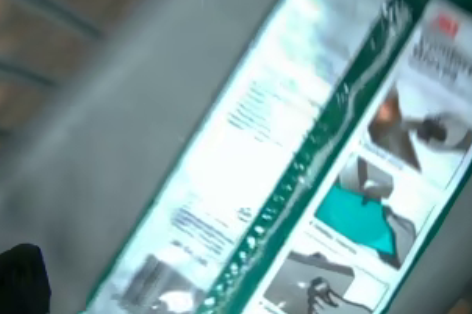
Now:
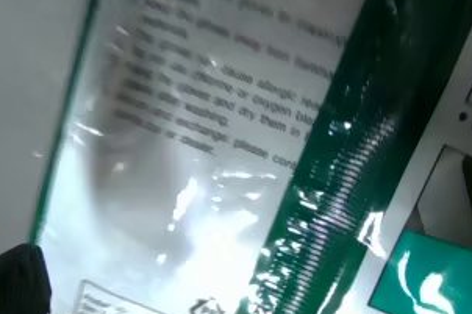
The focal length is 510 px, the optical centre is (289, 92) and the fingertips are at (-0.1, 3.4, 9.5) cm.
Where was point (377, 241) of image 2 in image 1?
[321, 189]
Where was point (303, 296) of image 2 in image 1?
[288, 210]
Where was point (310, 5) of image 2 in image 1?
[312, 93]
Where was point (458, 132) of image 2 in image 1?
[357, 147]
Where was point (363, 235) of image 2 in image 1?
[316, 185]
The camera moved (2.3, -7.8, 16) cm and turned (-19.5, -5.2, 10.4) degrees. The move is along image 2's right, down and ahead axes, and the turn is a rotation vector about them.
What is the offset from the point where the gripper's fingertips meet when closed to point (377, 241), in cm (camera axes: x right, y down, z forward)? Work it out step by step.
Match in image 1: (321, 189)
Lens distortion: small
With the camera's turn undone = (321, 189) rotated by (19.5, 5.2, -10.4) degrees = (369, 3)
Disparity in y = 3 − 241 = -238 px
Pixels from centre = 3 − 92 = -89 px
Depth = (focal length × move down − pixels from centre × move ahead) / disparity = (510 × (-7.8) − (-89) × 16) / (-238) = (-3978 − (-1424)) / (-238) = -2554 / (-238) = 10.7 cm
Right of the camera = (x − centre x) × depth / focal length = (377 − 289) × 10.7 / 510 = 1.8 cm
Down from the camera = (y − centre y) × depth / focal length = (241 − 92) × 10.7 / 510 = 3.1 cm
Offset = (right, down, depth) − fingertips = (1.8, 3.1, 10.7) − (-0.1, 3.4, 9.5) = (1.9, -0.3, 1.2) cm
Would closing now pinch that exact spot? maybe
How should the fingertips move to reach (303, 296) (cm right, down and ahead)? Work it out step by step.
Match in image 1: (288, 210)
Lens distortion: small
With the camera's turn undone = (288, 210) rotated by (19.5, 5.2, -10.4) degrees = (340, 29)
Disparity in y = 29 − 296 = -267 px
Pixels from centre = 29 − 92 = -63 px
Depth = (focal length × move down − pixels from centre × move ahead) / disparity = (510 × (-7.8) − (-63) × 16) / (-267) = (-3978 − (-1008)) / (-267) = -2970 / (-267) = 11.1 cm
Right of the camera = (x − centre x) × depth / focal length = (303 − 289) × 11.1 / 510 = 0.3 cm
Down from the camera = (y − centre y) × depth / focal length = (296 − 92) × 11.1 / 510 = 4.4 cm
Offset = (right, down, depth) − fingertips = (0.3, 4.4, 11.1) − (-0.1, 3.4, 9.5) = (0.4, 1.0, 1.6) cm
Would closing now pinch that exact spot? maybe
